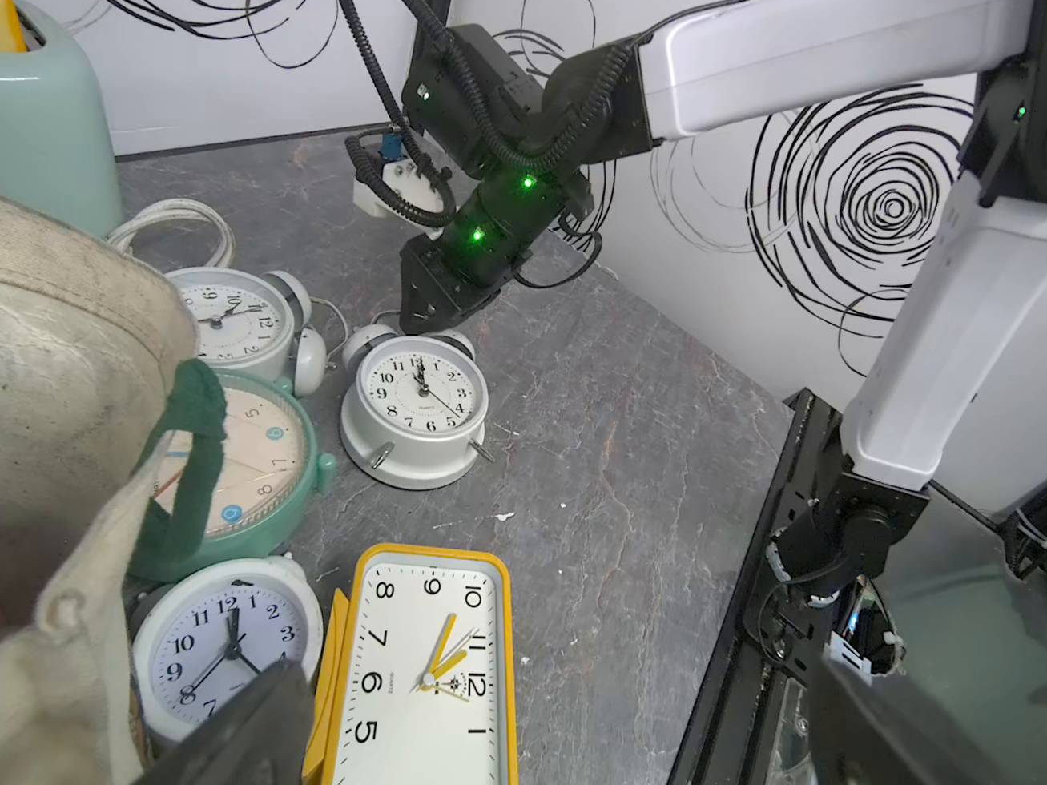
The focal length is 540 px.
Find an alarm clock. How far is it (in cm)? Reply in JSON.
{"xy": [416, 396], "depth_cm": 42.2}
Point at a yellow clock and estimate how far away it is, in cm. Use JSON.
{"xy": [412, 750], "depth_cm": 28.2}
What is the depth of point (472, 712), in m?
0.304
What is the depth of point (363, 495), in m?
0.399
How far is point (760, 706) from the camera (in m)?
0.404
